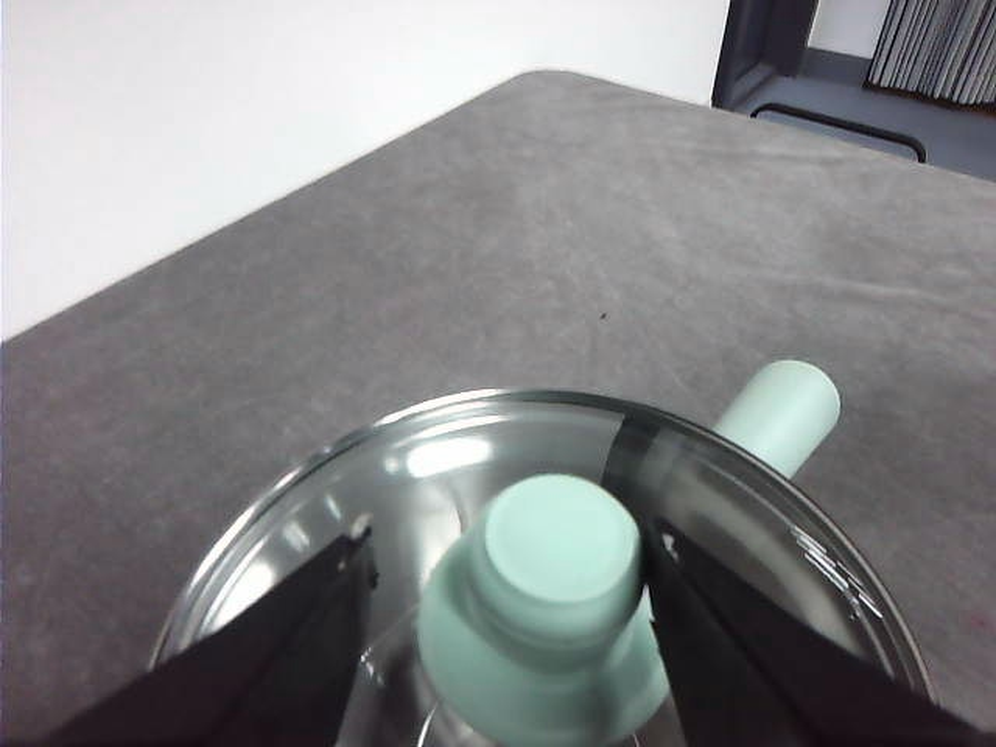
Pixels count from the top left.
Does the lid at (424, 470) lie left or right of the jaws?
Left.
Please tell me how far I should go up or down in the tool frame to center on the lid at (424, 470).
Down 0.023 m.
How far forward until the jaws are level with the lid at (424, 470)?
0.069 m.
